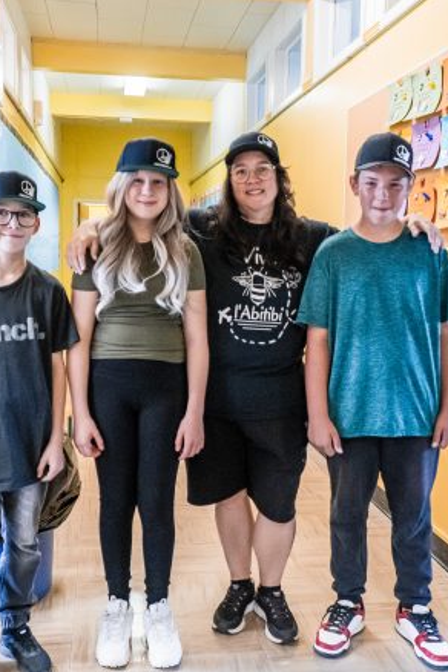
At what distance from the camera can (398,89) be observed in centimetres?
277

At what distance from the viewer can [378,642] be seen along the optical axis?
6.33 ft

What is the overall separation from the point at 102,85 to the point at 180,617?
673 cm

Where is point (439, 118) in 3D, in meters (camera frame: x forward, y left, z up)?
(2.44, -0.80, 0.80)

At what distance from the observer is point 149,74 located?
5883mm

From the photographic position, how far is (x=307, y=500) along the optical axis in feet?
10.3

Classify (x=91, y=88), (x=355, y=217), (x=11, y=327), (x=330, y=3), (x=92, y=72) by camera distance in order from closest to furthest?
(x=11, y=327), (x=355, y=217), (x=330, y=3), (x=92, y=72), (x=91, y=88)

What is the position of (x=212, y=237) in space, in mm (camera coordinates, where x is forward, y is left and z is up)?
(1844, 32, 278)

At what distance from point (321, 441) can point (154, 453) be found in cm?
45

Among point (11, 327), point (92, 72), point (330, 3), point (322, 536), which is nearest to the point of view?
point (11, 327)

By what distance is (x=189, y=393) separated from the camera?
1.74m

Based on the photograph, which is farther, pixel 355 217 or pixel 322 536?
pixel 355 217

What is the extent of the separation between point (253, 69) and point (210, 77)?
1.60 ft

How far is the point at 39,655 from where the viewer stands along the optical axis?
5.73 ft

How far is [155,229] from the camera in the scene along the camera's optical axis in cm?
172

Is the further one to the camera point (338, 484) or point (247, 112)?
point (247, 112)

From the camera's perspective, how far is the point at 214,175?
7.62m

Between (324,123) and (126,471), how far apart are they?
2.74 m

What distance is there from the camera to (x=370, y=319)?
1749 mm

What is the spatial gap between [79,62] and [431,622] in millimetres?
5442

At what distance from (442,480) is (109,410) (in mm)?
1429

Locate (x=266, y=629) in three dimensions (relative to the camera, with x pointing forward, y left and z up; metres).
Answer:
(1.97, -0.13, -0.88)
